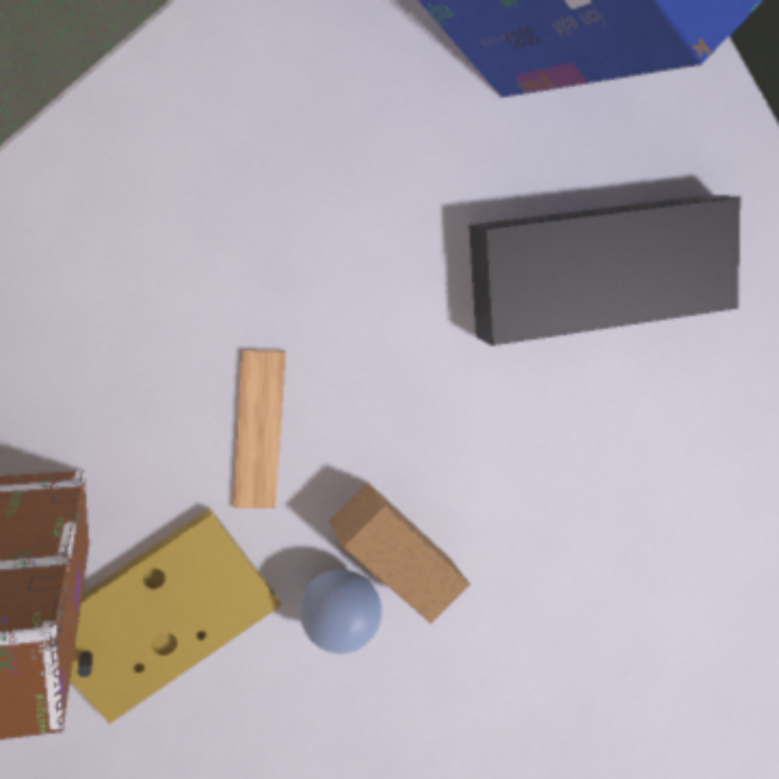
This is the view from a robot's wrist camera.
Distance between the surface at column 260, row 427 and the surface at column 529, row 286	15.0 cm
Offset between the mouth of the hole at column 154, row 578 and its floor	0.8 cm
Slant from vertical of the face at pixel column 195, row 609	90°
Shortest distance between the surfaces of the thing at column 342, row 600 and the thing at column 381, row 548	0.7 cm
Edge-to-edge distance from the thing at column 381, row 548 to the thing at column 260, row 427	3.0 cm
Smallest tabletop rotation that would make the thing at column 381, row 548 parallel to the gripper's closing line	48°
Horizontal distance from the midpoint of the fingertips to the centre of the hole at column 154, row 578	16.0 cm
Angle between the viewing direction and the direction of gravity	21°
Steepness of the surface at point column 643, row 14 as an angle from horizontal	90°
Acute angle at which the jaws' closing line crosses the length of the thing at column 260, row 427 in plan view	83°
